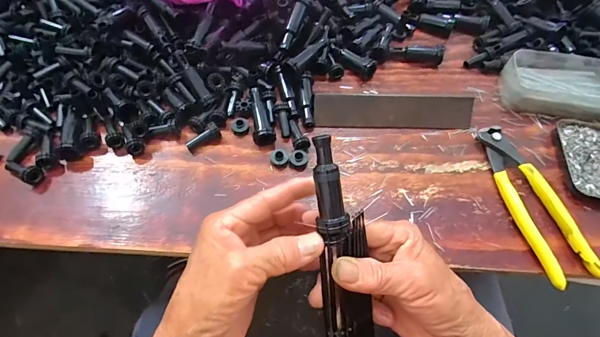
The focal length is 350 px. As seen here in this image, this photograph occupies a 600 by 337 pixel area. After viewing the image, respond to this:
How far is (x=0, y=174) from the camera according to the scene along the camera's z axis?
347 millimetres

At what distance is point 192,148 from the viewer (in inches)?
14.54

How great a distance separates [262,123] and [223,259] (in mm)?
178

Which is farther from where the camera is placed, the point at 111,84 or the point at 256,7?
the point at 256,7

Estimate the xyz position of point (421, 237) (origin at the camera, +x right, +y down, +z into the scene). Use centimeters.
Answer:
(9.4, 5.3, 26.7)

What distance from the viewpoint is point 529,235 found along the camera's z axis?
32.2 cm

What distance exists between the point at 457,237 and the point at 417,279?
121 millimetres

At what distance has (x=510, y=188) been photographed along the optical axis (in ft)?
1.123

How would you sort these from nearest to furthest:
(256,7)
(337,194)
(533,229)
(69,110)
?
(337,194)
(533,229)
(69,110)
(256,7)

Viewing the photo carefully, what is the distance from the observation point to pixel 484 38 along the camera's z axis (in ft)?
1.471

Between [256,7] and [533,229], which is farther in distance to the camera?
[256,7]

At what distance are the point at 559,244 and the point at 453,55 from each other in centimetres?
26.5

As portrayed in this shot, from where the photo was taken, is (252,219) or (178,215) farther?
(178,215)

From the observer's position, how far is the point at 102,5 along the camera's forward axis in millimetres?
415

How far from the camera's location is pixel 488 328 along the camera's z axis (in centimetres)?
24.7

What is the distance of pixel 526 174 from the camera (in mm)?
354

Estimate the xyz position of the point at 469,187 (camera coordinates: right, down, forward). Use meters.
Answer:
(0.176, 0.020, 0.356)

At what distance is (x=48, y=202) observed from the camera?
13.22 inches

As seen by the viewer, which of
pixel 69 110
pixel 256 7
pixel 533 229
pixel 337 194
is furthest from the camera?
pixel 256 7

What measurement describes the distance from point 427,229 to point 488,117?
16.9cm

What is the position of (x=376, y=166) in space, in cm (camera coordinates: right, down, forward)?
(8.1, -0.2, 36.4)

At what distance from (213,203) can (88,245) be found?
0.382 feet

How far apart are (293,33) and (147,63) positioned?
0.564 ft
